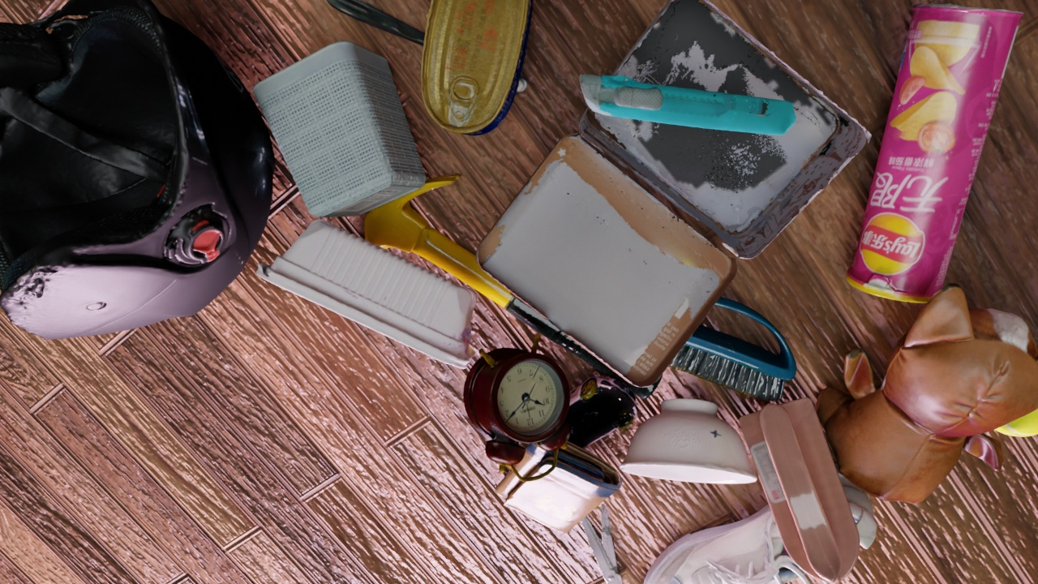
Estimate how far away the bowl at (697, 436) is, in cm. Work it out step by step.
Opposite edges: (620, 467), (755, 474)
True size across the view ~ 12.1 cm
Size in pixels = sqrt((755 - 620)**2 + (474 - 467)**2) = 135 px
Focal length ~ 740 px
Distance from the camera = focal length * true size / size in pixels = 740 * 12.1 / 135 = 66.3 cm
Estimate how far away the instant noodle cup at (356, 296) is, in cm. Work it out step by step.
Opposite edges: (260, 264), (469, 360)
True size across the view ~ 18.6 cm
Size in pixels = sqrt((469 - 260)**2 + (360 - 264)**2) = 230 px
Distance from the camera = focal length * true size / size in pixels = 740 * 18.6 / 230 = 59.8 cm
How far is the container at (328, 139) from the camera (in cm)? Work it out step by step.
Opposite edges: (308, 56), (379, 206)
True size across the view ~ 13.3 cm
Size in pixels = sqrt((379 - 308)**2 + (206 - 56)**2) = 166 px
Distance from the camera = focal length * true size / size in pixels = 740 * 13.3 / 166 = 59.3 cm
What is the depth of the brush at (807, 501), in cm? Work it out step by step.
Opposite edges: (772, 404), (836, 580)
True size across the view ~ 15.5 cm
Size in pixels = sqrt((836 - 772)**2 + (580 - 404)**2) = 187 px
Distance from the camera = focal length * true size / size in pixels = 740 * 15.5 / 187 = 61.3 cm
